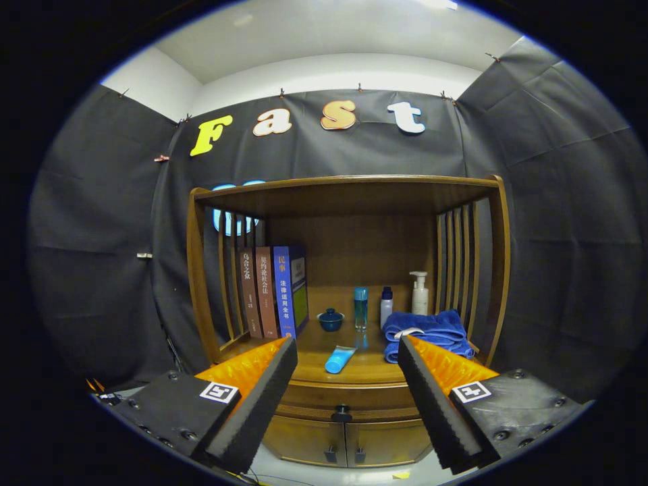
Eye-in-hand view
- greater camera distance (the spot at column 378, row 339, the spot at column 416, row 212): spot at column 416, row 212
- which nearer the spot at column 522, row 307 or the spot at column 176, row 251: spot at column 522, row 307
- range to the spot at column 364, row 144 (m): 0.975
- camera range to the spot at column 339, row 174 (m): 0.982
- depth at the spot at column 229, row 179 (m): 1.045
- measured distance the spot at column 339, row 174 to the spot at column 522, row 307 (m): 1.075
